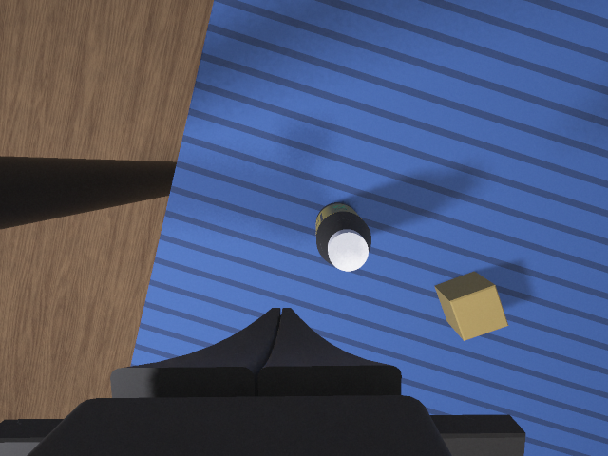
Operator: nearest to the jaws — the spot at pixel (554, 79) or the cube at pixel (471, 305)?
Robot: the cube at pixel (471, 305)
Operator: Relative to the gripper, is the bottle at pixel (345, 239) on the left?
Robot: no
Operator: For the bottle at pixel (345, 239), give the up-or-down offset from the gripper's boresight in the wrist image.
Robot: 0.6 in up
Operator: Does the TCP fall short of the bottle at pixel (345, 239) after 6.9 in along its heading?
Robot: no
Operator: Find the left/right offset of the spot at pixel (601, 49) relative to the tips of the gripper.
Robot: 12.1 in to the right
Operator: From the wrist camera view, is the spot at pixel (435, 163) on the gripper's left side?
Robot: no
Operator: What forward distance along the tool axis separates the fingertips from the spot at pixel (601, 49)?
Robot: approx. 8.7 in
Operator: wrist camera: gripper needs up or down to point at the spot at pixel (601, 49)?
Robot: up
